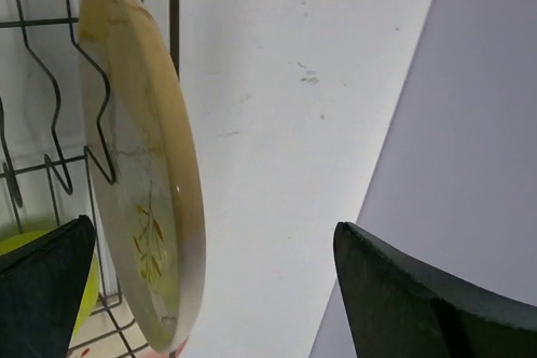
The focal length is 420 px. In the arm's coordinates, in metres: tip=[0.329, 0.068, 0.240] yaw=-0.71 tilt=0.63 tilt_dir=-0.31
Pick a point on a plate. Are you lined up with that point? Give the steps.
Plate: at (150, 211)
Going straight down, the gripper lands at: (179, 191)
Offset right in the image ≈ -0.001 m
Offset up in the image ≈ -0.035 m
Image right, in the arm's axes = (cos(yaw), sin(yaw)) = (cos(-0.71), sin(-0.71)) = (0.758, -0.652)
Image up, in the arm's axes = (-sin(yaw), cos(yaw)) = (0.652, 0.758)
Move = offset right × image right + offset up × image up = -0.001 × (0.758, -0.652) + (-0.035) × (0.652, 0.758) = (-0.024, -0.026) m
New position = tip + move = (0.329, 0.068) + (-0.024, -0.026) = (0.305, 0.042) m
Length of the move = √((-0.024)² + (-0.026)²) = 0.035 m
Lined up (within 0.02 m)? 0.035 ≥ 0.02, so no
